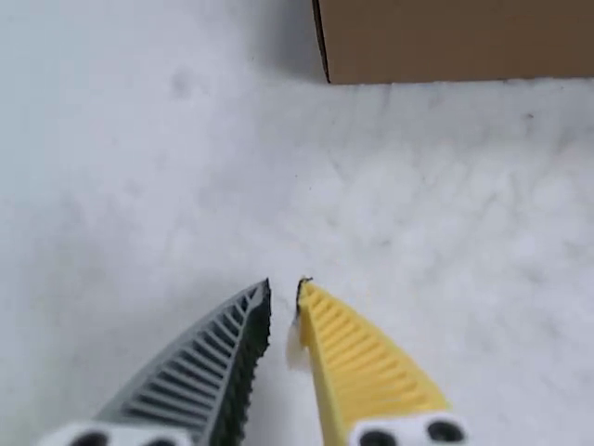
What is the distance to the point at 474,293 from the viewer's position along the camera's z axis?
147mm

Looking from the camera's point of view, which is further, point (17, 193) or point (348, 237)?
point (17, 193)

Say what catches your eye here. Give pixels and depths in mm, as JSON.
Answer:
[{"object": "white table", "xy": [140, 186], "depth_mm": 186}, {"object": "cardboard box", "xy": [445, 36], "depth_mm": 156}]

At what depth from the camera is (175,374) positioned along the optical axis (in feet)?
0.298

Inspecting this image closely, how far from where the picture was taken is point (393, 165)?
17.1cm

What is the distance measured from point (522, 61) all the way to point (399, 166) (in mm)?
62

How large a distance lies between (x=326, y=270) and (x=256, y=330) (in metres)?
0.049

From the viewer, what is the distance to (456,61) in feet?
0.552

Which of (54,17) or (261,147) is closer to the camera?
(261,147)

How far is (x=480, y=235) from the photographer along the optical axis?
0.155 m

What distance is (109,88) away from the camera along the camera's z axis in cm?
21.2

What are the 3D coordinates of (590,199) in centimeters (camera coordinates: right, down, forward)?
(10.8, -0.9, 15.4)

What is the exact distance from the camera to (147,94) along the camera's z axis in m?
0.206

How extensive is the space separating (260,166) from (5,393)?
0.133m

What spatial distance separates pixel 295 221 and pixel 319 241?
0.013m

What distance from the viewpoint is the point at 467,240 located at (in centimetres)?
15.5

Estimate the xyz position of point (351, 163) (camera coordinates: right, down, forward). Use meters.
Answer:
(0.023, -0.026, 0.175)
